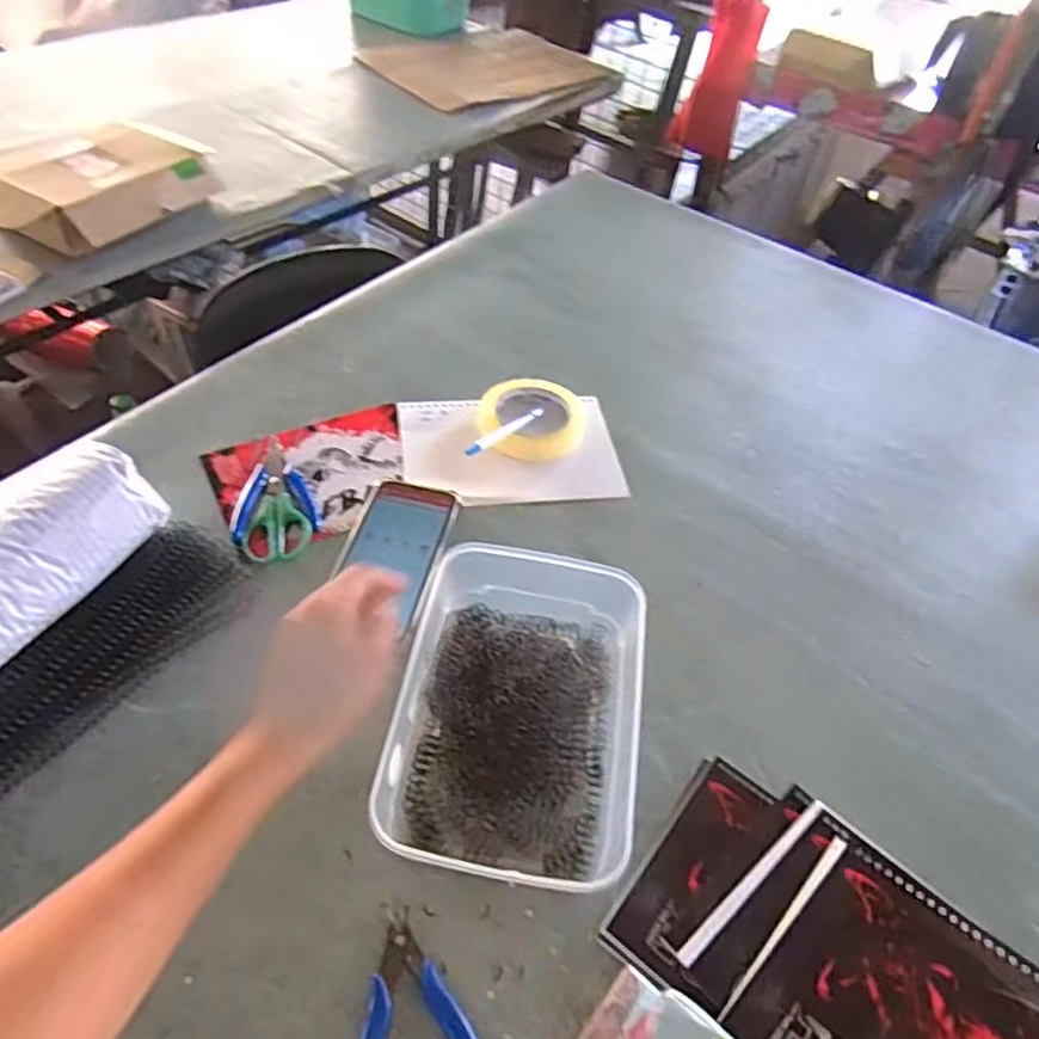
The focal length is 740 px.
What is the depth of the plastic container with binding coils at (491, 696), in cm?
51.7
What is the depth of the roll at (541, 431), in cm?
77.4
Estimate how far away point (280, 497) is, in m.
0.668
